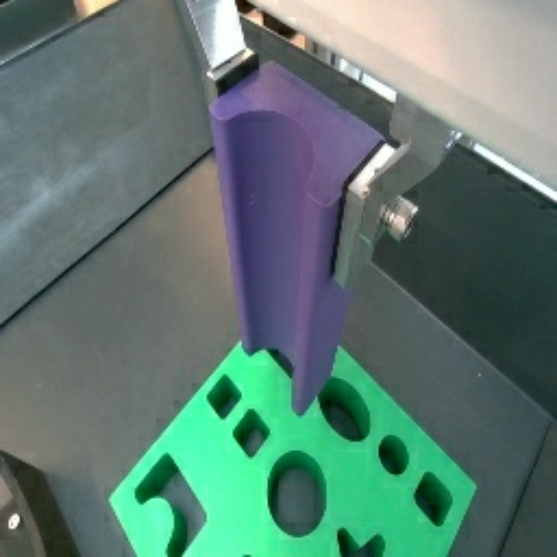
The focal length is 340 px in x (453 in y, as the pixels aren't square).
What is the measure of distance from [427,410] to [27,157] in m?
0.547

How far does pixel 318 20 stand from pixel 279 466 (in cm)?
29.6

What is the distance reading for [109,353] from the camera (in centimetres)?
41.3

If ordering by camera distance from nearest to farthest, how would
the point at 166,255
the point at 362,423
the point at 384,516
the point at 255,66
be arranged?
the point at 255,66
the point at 384,516
the point at 362,423
the point at 166,255

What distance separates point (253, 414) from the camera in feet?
1.095

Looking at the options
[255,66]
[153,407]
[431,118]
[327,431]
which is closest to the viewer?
[431,118]

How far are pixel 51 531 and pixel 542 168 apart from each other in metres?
0.389

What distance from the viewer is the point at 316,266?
0.122 meters

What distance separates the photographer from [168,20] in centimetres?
49.3

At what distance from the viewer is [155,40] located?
1.613 ft

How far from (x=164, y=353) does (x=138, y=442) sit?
81 millimetres

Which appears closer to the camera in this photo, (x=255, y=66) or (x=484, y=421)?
(x=255, y=66)

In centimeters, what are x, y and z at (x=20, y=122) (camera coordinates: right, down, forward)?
(-32.6, -15.1, 43.5)

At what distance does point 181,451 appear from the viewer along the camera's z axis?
0.310 m

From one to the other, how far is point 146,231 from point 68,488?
0.263 meters

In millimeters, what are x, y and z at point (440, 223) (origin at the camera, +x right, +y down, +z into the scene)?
(176, -43, 353)

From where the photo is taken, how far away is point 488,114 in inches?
2.54

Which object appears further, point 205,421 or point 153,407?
point 153,407

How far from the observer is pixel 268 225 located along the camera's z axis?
0.161m

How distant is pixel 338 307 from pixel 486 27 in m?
0.110

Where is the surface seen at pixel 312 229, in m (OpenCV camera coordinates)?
(0.013, -0.012, 0.112)

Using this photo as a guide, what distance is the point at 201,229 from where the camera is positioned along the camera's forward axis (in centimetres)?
49.5

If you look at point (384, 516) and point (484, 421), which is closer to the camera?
point (384, 516)
